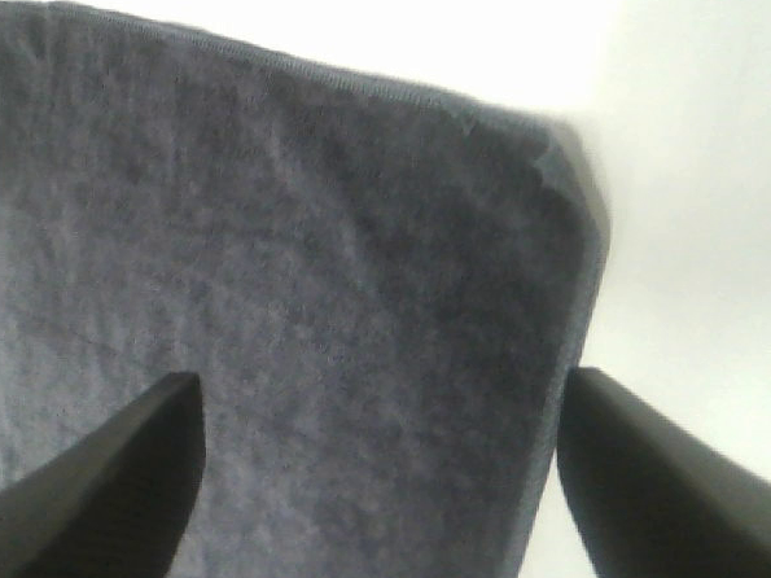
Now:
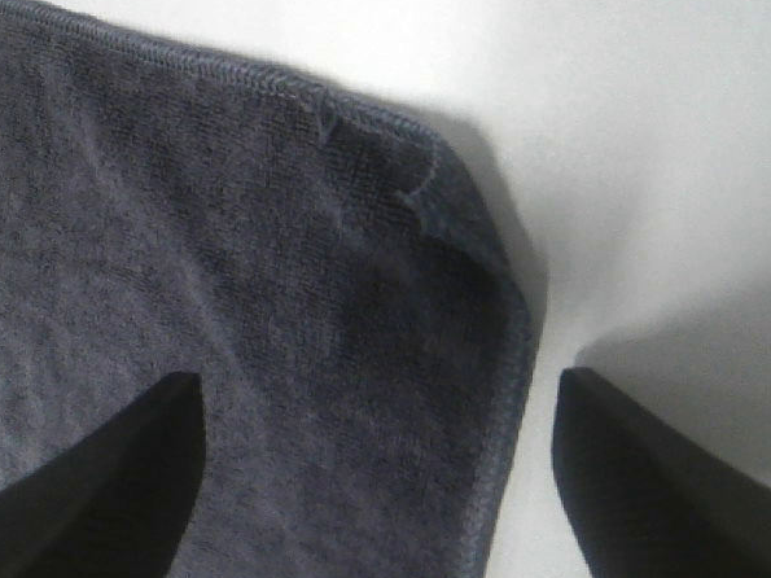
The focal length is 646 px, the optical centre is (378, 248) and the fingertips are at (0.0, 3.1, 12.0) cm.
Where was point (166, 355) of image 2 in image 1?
[315, 299]
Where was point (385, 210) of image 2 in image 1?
[506, 179]
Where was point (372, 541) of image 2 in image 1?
[474, 423]
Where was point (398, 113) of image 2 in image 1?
[520, 116]
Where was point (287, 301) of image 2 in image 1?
[423, 250]
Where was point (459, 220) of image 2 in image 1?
[564, 179]
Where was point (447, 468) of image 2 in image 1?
[536, 358]
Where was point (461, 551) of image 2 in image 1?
[543, 419]
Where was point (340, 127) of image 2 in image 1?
[477, 127]
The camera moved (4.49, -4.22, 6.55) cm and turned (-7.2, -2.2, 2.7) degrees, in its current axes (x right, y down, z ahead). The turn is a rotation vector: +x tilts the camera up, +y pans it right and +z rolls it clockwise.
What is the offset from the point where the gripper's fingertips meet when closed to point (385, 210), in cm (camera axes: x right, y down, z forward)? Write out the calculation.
Same point in image 1: (506, 179)
Lens distortion: small
Without the rotation = (506, 179) rotated by (7.2, 2.2, -2.7) degrees = (530, 88)
Disparity in x = 530 - 385 = 145 px
Pixels from centre = 530 - 378 = 152 px
Depth = (focal length * move right - pixels from centre * move ahead) / disparity = (646 * 4.49 - 152 * 6.55) / 145 = (2900.54 - 995.6) / 145 = 1904.94 / 145 = 13.1 cm
Right of the camera = (x - centre x) * depth / focal length = (385 - 378) * 13.1 / 646 = 0.1 cm
Down from the camera = (y - centre y) * depth / focal length = (210 - 248) * 13.1 / 646 = -0.8 cm
Offset = (right, down, depth) - fingertips = (0.1, -0.8, 13.1) - (0.0, 3.1, 12.0) = (0.1, -3.9, 1.1) cm
Is that point where the fingertips would close? no
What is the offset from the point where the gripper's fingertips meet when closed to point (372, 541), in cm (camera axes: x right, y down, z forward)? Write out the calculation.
Same point in image 1: (474, 423)
Lens distortion: small
Without the rotation = (474, 423) rotated by (7.2, 2.2, -2.7) degrees = (503, 334)
Disparity in y = 334 - 541 = -207 px
Pixels from centre = 334 - 248 = 86 px
Depth = (focal length * move down - pixels from centre * move ahead) / disparity = (646 * (-4.22) - 86 * 6.55) / (-207) = (-2726.12 - 563.3) / (-207) = -3289.42 / (-207) = 15.9 cm
Right of the camera = (x - centre x) * depth / focal length = (372 - 378) * 15.9 / 646 = -0.1 cm
Down from the camera = (y - centre y) * depth / focal length = (541 - 248) * 15.9 / 646 = 7.2 cm
Offset = (right, down, depth) - fingertips = (-0.1, 7.2, 15.9) - (0.0, 3.1, 12.0) = (-0.1, 4.1, 3.9) cm
Is that point where the fingertips would close? no
